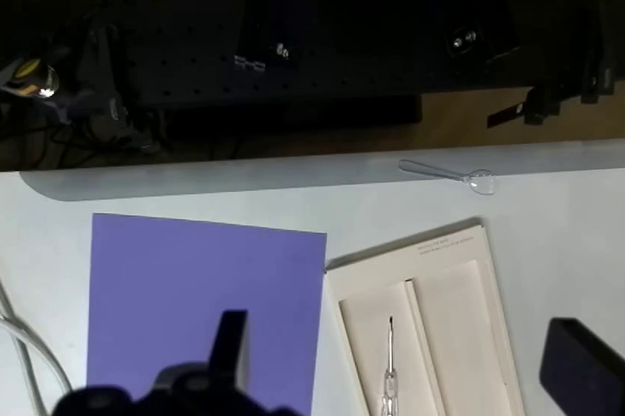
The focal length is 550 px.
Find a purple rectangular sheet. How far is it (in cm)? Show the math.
Pixel: (181, 270)
Endpoints: (89, 303), (318, 325)
Apparent size = √((318 − 89)² + (325 − 303)²) = 230 px
Actual size ≈ 25.8 cm
Depth = focal length × actual size ÷ apparent size = 550 × 25.8 ÷ 230 = 61.7 cm
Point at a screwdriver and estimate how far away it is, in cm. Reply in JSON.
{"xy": [388, 409], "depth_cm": 65.2}
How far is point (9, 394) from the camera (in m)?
0.618
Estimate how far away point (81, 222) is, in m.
0.601
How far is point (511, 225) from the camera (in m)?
0.642
